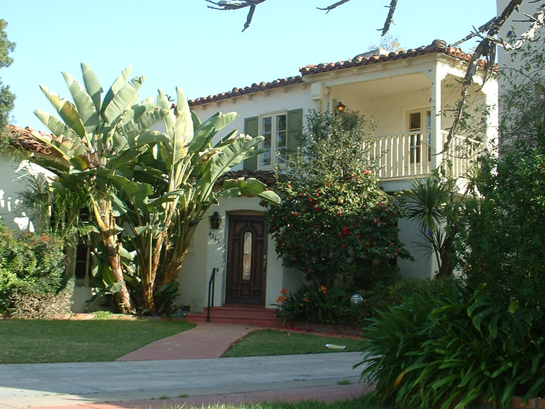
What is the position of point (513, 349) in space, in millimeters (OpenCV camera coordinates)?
(2152, 1293, 5962)

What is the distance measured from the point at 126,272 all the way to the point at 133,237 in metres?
0.91

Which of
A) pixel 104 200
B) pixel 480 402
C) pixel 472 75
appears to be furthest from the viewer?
pixel 104 200

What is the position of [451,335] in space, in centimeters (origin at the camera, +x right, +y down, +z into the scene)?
(170, 125, 636)

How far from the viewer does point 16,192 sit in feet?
50.5

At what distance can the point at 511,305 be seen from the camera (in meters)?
6.05

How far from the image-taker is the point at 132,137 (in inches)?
541

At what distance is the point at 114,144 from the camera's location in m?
14.2

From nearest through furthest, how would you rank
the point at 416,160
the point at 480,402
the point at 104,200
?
the point at 480,402 < the point at 104,200 < the point at 416,160

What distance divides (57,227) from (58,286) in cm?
130

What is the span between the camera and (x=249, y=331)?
14210mm

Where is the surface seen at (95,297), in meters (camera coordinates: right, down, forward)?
(-4.12, 2.17, 15.75)

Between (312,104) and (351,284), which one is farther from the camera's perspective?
(312,104)

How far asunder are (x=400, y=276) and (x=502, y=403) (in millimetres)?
9421

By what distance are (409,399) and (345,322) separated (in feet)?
27.3

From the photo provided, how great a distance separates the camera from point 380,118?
1919cm

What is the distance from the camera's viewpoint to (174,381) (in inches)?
321

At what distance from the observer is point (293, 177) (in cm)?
1582

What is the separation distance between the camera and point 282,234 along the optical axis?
15.6m

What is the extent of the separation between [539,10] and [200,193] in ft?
30.9

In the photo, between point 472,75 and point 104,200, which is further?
point 104,200

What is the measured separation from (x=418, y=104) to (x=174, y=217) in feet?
25.0

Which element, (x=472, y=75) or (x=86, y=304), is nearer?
(x=472, y=75)
